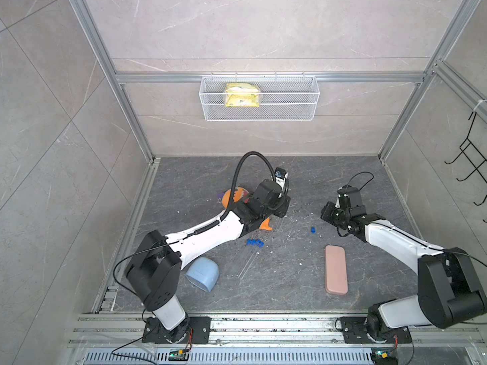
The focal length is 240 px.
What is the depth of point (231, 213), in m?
0.597
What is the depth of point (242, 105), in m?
0.876
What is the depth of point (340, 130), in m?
1.148
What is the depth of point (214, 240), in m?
0.531
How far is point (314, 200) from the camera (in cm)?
106.8
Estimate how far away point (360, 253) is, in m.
0.911
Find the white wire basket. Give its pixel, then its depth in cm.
(299, 101), 90.3 cm
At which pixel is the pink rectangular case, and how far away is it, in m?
(335, 259), 0.871 m
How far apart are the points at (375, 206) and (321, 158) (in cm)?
34.1
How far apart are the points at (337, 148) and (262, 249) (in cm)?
65.1
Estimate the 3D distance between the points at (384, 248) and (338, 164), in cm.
66.3
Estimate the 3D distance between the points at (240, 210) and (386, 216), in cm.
72.7
